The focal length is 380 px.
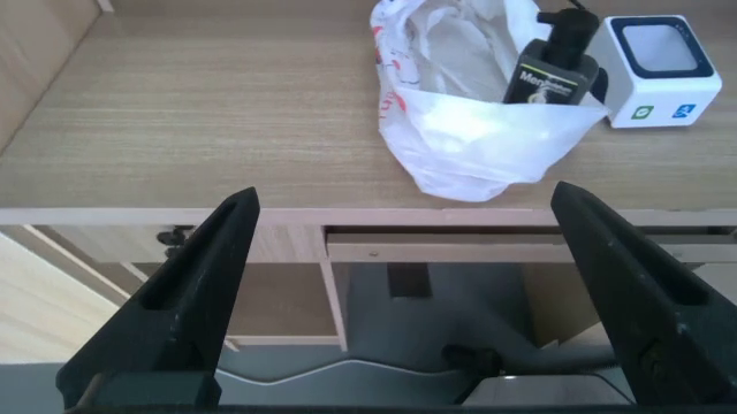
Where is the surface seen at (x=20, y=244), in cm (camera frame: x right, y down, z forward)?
(-38.5, 2.8, 41.3)

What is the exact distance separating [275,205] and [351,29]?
29.3cm

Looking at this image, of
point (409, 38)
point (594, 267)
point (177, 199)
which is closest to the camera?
point (594, 267)

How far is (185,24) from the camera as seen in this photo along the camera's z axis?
1.642 ft

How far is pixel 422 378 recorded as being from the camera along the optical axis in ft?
3.064

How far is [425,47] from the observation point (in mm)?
477

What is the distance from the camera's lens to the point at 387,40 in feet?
1.266

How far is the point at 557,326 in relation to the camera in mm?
872

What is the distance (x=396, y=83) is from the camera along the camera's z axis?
31.9 cm

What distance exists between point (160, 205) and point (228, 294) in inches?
11.54

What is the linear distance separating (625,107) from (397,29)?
0.273 m

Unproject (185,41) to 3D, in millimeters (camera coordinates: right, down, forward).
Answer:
(-237, -227, 481)

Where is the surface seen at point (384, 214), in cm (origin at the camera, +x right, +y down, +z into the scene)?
(1.3, -0.3, 35.8)

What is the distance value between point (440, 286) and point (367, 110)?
2.415 ft

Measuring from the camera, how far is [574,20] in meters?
0.288

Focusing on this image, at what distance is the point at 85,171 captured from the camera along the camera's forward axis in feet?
1.209

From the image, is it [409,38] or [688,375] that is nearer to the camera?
[688,375]

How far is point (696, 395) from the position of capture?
71mm

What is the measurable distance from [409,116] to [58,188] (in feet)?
1.111

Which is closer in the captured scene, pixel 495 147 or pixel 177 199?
pixel 495 147

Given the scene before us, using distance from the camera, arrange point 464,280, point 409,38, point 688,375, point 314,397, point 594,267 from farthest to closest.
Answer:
point 464,280, point 314,397, point 409,38, point 594,267, point 688,375

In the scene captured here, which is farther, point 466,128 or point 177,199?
point 177,199

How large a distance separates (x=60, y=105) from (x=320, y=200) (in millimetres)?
325
